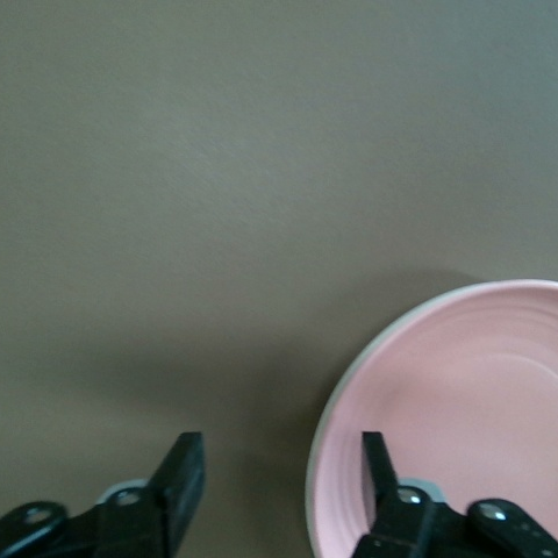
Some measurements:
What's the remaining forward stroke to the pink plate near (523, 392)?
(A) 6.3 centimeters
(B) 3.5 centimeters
A
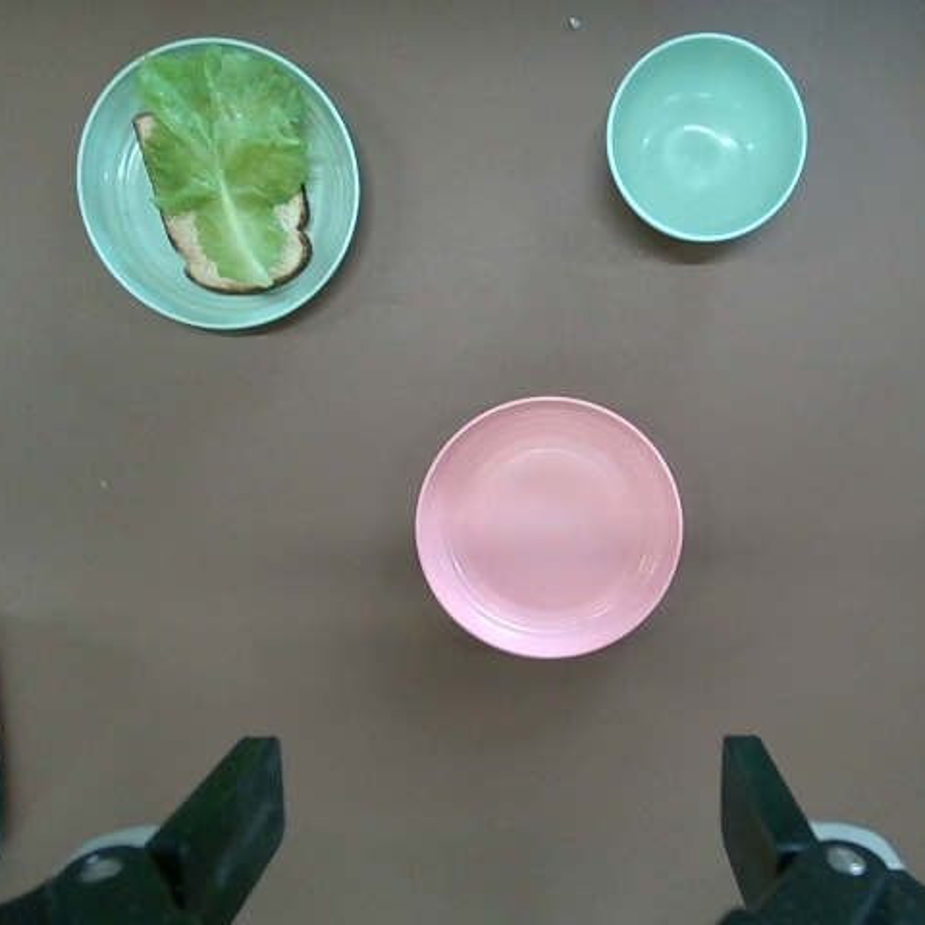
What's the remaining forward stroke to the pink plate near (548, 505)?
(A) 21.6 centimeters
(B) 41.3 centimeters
B
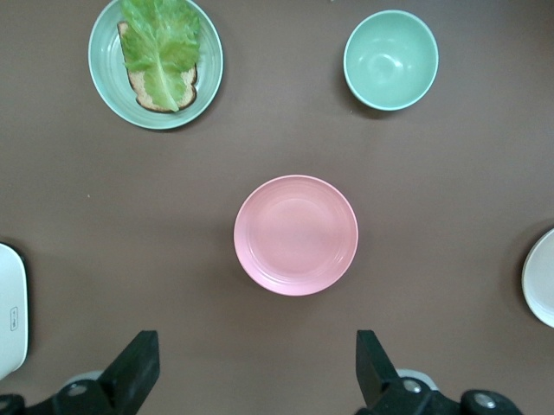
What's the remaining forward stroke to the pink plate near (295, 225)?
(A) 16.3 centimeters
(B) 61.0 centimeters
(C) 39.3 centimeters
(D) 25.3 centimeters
C
